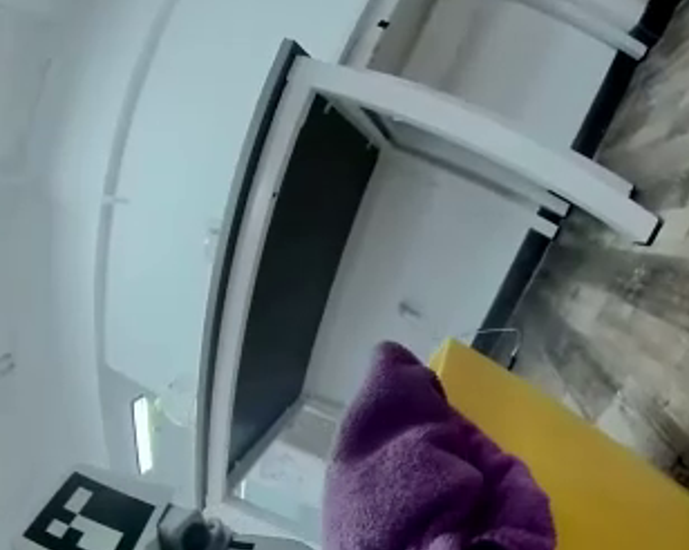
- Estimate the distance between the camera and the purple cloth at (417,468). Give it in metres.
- The image puts the purple cloth at (417,468) at a depth of 0.10 m.
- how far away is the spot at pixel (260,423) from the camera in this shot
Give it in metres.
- The spot at pixel (260,423) is at a depth of 1.16 m.
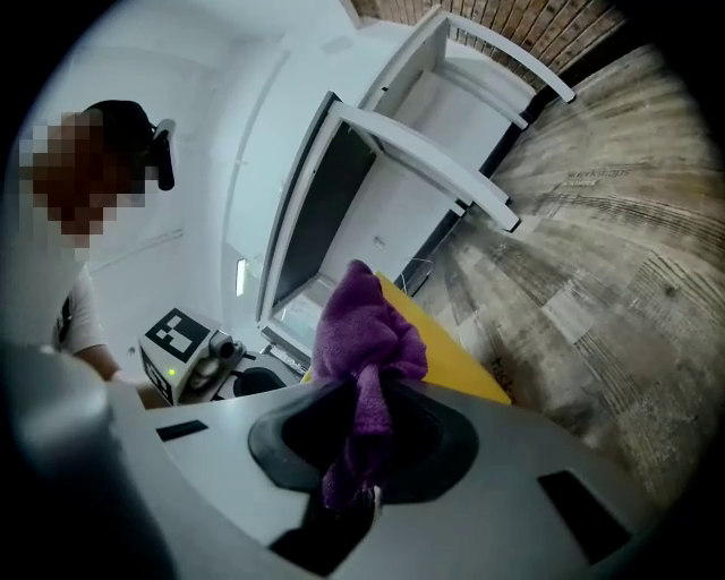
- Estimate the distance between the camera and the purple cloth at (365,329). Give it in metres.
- The image puts the purple cloth at (365,329) at a depth of 0.11 m.
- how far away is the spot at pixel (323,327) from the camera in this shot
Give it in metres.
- The spot at pixel (323,327) is at a depth of 0.11 m.
